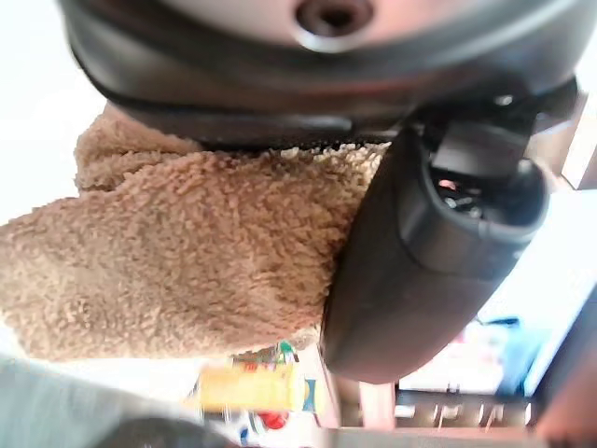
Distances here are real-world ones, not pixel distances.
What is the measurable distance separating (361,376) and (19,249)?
0.372ft

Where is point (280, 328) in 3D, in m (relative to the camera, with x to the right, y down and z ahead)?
(-0.010, 0.027, 0.083)

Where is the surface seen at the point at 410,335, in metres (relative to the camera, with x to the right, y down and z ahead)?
(0.027, 0.027, 0.077)

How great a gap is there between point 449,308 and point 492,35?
5.5cm

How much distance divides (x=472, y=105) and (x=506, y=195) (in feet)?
0.07

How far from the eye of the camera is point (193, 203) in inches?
2.81

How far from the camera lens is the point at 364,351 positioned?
82 mm

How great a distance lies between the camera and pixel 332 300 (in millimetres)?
77

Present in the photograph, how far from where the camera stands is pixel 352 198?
0.241ft

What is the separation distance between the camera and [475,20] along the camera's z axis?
0.04 metres

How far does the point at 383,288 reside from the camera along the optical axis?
71 mm

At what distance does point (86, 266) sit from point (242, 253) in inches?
2.30

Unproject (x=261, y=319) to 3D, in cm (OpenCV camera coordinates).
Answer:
(-1.5, 2.4, 8.0)

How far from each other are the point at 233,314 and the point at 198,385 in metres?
0.51

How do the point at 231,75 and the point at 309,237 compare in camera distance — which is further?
the point at 309,237

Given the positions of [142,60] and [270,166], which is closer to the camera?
[142,60]

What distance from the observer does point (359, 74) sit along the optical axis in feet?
0.18

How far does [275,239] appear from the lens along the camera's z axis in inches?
2.86

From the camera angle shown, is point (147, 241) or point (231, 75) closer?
point (231, 75)

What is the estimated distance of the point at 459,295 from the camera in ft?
0.22

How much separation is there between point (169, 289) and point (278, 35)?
0.07 m
